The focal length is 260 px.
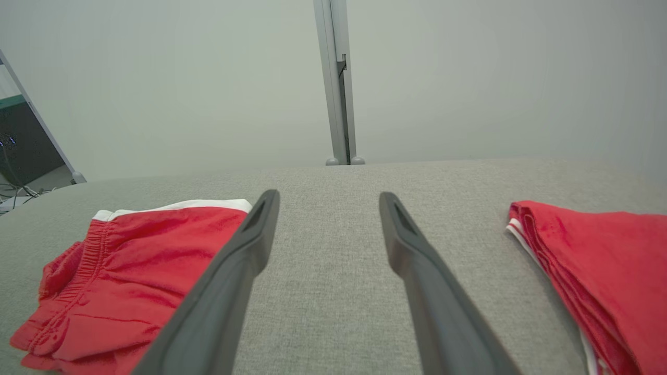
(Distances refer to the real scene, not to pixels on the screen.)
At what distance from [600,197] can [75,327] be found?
487 mm

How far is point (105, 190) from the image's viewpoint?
45.0 cm

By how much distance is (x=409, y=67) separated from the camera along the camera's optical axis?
58.5cm

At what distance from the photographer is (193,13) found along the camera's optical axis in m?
0.590

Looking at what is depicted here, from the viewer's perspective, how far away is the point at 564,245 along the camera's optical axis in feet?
0.609

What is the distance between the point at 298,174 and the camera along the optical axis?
1.322 ft

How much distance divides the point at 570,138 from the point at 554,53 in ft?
0.687

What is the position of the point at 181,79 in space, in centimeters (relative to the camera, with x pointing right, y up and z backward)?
(-40.8, 28.6, -68.2)

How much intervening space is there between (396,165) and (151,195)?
387 millimetres

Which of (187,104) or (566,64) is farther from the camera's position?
(187,104)

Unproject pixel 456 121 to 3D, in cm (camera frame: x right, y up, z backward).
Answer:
(30.6, 15.9, -62.8)

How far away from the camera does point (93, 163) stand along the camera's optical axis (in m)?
0.893

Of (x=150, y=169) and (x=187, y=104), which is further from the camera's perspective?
(x=150, y=169)

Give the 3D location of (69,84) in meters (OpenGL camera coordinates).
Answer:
(-0.802, 0.310, -0.740)

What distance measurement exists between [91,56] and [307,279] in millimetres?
915

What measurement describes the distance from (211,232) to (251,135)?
0.548 metres

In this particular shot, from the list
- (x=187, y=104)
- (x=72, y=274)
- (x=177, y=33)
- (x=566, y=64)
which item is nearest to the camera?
(x=72, y=274)

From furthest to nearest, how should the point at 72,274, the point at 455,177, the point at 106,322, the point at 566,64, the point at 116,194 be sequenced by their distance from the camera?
the point at 566,64 → the point at 116,194 → the point at 455,177 → the point at 72,274 → the point at 106,322

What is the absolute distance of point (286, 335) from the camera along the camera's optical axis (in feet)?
0.578

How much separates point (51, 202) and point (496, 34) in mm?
923

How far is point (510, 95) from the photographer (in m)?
0.577

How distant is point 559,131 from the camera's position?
595mm

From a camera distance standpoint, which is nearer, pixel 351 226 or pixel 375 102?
pixel 351 226
